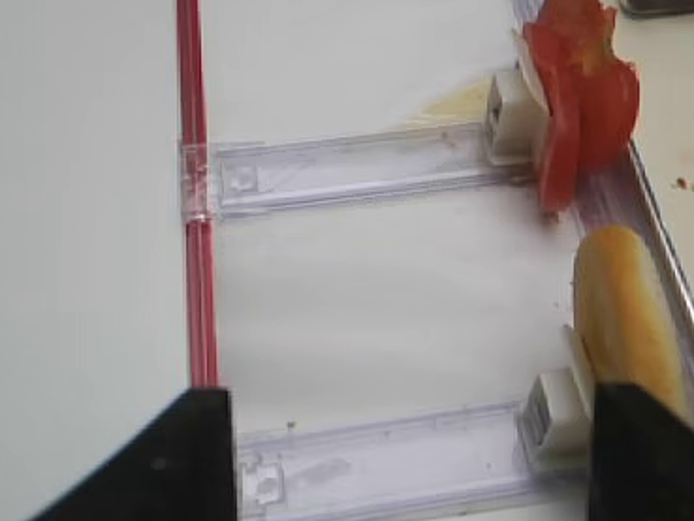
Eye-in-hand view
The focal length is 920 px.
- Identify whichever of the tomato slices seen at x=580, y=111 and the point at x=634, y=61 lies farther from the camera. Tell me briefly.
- The point at x=634, y=61, it's more distant.
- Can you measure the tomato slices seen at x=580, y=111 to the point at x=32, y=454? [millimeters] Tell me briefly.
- Looks like 223 millimeters.
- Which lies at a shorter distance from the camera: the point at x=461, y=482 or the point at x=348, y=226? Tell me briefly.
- I'd say the point at x=461, y=482.
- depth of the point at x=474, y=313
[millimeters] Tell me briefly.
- Somewhere near 344 millimeters.
